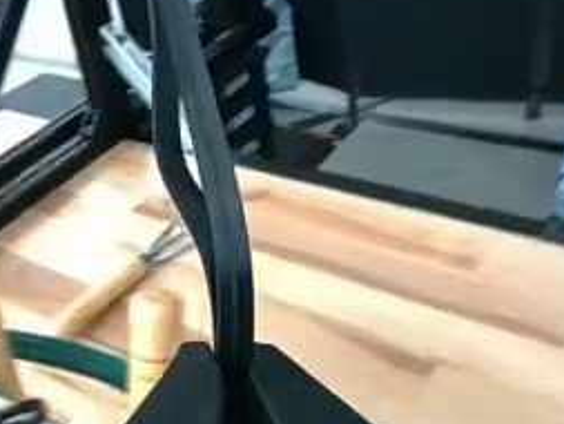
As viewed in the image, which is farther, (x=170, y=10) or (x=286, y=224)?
(x=286, y=224)

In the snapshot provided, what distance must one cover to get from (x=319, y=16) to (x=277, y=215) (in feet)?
6.653

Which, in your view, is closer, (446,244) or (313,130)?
(446,244)

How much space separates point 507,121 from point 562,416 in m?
2.147

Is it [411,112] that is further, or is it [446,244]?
[411,112]

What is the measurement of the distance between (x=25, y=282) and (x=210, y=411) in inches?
19.61

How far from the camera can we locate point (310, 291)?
503mm

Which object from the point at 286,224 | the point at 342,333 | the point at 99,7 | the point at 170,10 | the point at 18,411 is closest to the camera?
the point at 170,10

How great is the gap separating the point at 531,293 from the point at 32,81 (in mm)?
2904

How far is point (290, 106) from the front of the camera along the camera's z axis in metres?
2.734

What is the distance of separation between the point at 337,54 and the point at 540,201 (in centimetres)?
87.1

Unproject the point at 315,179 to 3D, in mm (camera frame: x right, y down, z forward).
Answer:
(25, -26, 621)

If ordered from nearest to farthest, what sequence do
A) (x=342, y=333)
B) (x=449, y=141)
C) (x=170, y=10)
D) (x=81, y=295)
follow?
(x=170, y=10), (x=342, y=333), (x=81, y=295), (x=449, y=141)

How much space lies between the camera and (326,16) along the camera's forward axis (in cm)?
249.2

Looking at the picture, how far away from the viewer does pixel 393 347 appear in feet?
1.490

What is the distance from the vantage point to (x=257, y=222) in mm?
578

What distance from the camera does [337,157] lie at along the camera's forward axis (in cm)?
237.0

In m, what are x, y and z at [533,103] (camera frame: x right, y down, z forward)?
(0.760, -0.327, 2.400)

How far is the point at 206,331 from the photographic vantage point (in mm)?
480

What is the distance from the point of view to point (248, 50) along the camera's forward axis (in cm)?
85.6

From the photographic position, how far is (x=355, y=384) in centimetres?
43.0

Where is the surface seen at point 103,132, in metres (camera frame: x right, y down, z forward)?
(-0.174, -0.077, 0.694)
